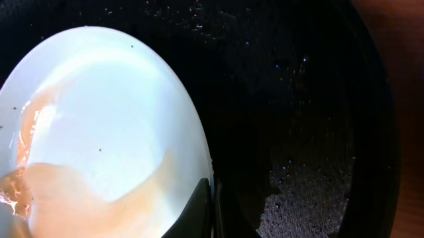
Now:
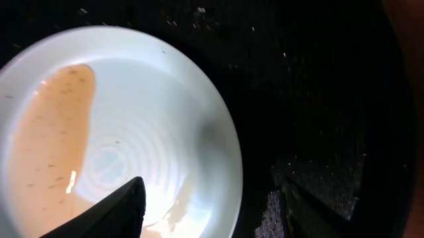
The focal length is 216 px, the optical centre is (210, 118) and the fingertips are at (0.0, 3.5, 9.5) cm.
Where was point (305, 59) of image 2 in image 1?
[296, 69]
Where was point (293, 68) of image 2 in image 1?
[285, 78]
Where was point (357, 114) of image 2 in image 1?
[345, 120]
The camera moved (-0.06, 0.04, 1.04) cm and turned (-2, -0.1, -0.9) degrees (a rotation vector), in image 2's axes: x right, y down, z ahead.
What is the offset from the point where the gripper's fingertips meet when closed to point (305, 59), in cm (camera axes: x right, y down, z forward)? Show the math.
Match in image 1: (296, 69)
Lens distortion: small
With the camera's turn undone = (296, 69) rotated by (2, 0.1, 0.9) degrees = (298, 62)
Parallax in x = 298 - 305 = -7 px, too small to triangulate
Depth: about 14.4 cm
Right of the camera = (x - centre x) * depth / focal length = (305 - 210) * 14.4 / 216 = 6.3 cm
Down from the camera = (y - centre y) * depth / focal length = (59 - 118) * 14.4 / 216 = -3.9 cm
From the fingertips = (right, down, depth) - fingertips = (6.3, -3.9, 14.4) - (0.0, 3.5, 9.5) = (6.3, -7.4, 4.9) cm
Is that point where the fingertips would close? no
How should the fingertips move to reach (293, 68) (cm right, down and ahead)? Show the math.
Match in image 1: (285, 78)
Lens distortion: small
With the camera's turn undone = (285, 78) rotated by (2, 0.1, 0.9) degrees = (287, 71)
Parallax in x = 287 - 293 = -6 px, too small to triangulate
Depth: about 14.4 cm
Right of the camera = (x - centre x) * depth / focal length = (293 - 210) * 14.4 / 216 = 5.5 cm
Down from the camera = (y - centre y) * depth / focal length = (68 - 118) * 14.4 / 216 = -3.3 cm
From the fingertips = (right, down, depth) - fingertips = (5.5, -3.3, 14.4) - (0.0, 3.5, 9.5) = (5.5, -6.8, 4.9) cm
Is that point where the fingertips would close? no
